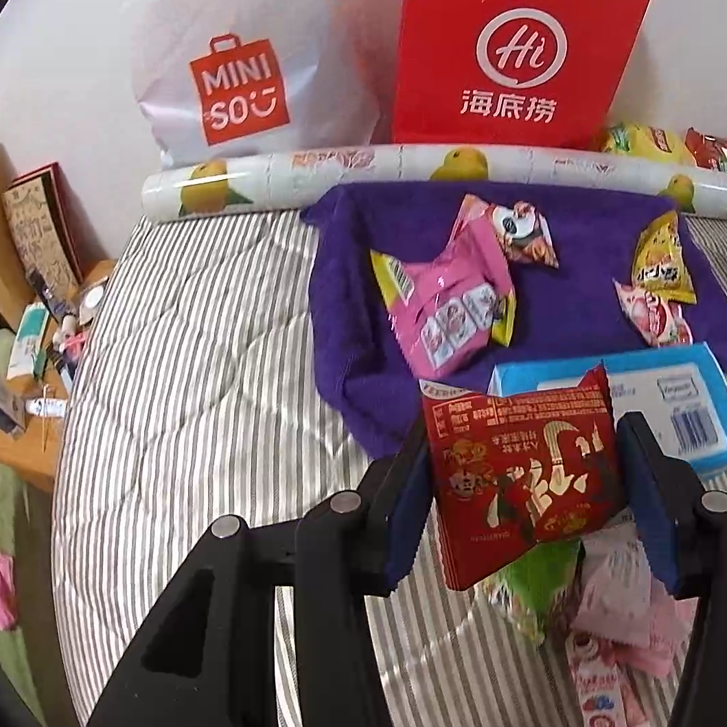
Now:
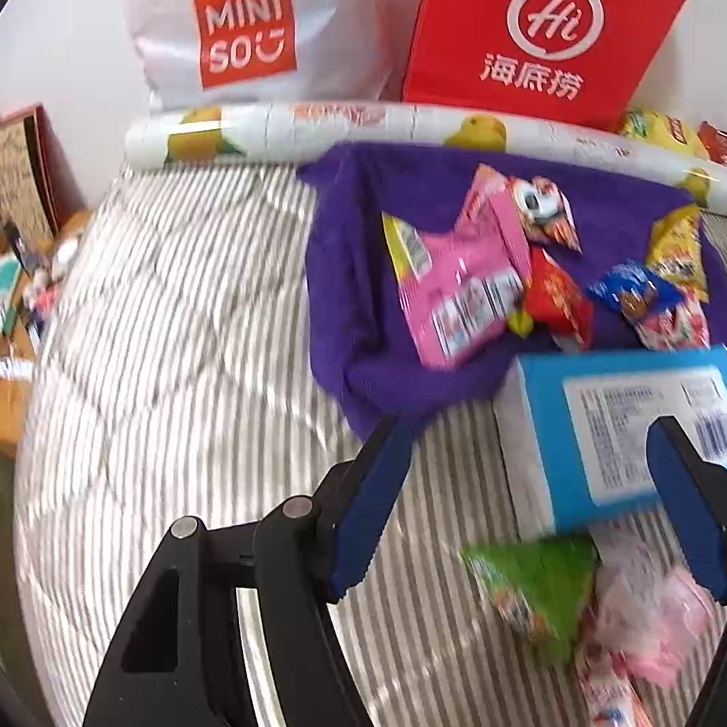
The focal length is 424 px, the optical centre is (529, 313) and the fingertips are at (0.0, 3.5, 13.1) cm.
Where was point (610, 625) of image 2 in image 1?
[594, 613]
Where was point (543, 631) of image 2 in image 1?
[521, 618]
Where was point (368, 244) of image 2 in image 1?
[363, 275]
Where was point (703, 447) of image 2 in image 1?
[679, 439]
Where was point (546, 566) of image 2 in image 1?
[529, 555]
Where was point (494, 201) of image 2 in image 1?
[474, 227]
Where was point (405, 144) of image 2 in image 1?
[395, 181]
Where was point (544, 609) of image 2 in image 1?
[521, 592]
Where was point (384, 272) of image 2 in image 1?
[376, 298]
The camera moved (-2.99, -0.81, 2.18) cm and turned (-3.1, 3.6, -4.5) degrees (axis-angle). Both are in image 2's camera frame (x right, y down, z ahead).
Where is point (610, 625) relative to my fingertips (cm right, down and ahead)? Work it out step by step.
In image 1: (594, 613)
Lens distortion: too large to triangulate
Estimated depth ≈ 15.9 cm
Right of the camera ≈ 3.9 cm
Down from the camera ≈ 14.9 cm
From the fingertips = (right, down, depth) - fingertips = (3.9, 14.9, 15.9) - (0.0, 3.5, 13.1) = (3.9, 11.4, 2.8) cm
Between the fingers? no
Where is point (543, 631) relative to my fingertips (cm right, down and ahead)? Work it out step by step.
In image 1: (521, 618)
Lens distortion: too large to triangulate
Estimated depth ≈ 14.1 cm
Right of the camera ≈ 0.6 cm
Down from the camera ≈ 13.4 cm
From the fingertips = (right, down, depth) - fingertips = (0.6, 13.4, 14.1) - (0.0, 3.5, 13.1) = (0.6, 9.9, 1.0) cm
Between the fingers? no
